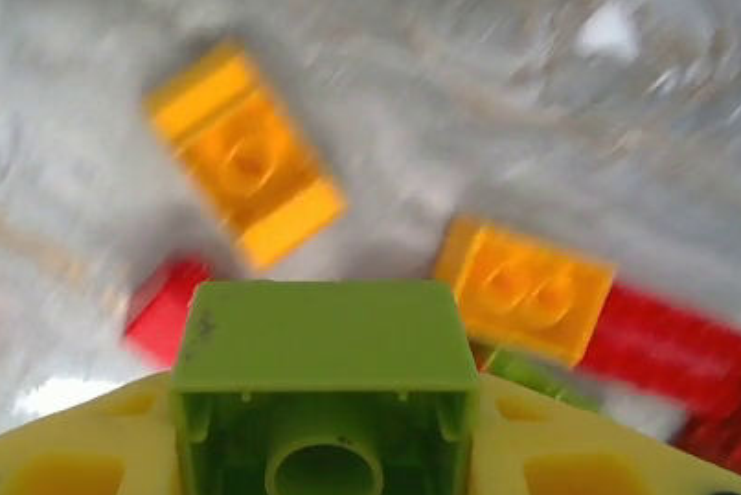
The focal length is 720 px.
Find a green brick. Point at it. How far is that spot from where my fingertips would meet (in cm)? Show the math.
Where the fingertips would meet: pixel (322, 418), depth ≈ 9.3 cm
Green brick: pixel (337, 475), depth ≈ 8.4 cm
Ahead = object depth - fingertip depth = 8.4 - 9.3 = -0.9 cm
Right of the fingertips ≈ 0.2 cm
Down from the fingertips ≈ 0.3 cm
Total distance = √(ahead² + right² + down²) = √((-0.9)² + 0.2² + 0.3²) = 1.0 cm
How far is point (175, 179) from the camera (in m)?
0.218
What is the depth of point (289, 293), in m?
0.089
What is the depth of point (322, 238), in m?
0.228
